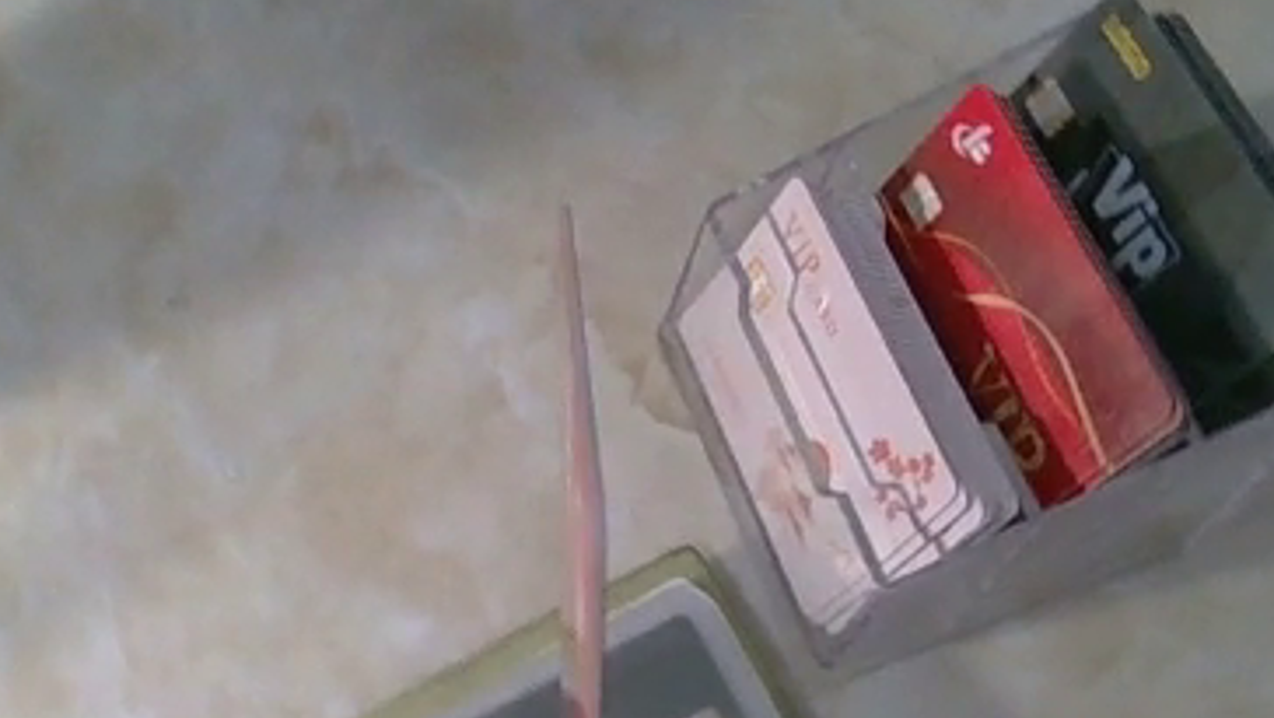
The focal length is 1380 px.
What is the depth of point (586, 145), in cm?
38.6
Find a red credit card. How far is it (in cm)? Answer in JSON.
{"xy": [1051, 355], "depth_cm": 27.8}
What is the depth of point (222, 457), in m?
0.369
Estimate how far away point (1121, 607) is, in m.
0.313
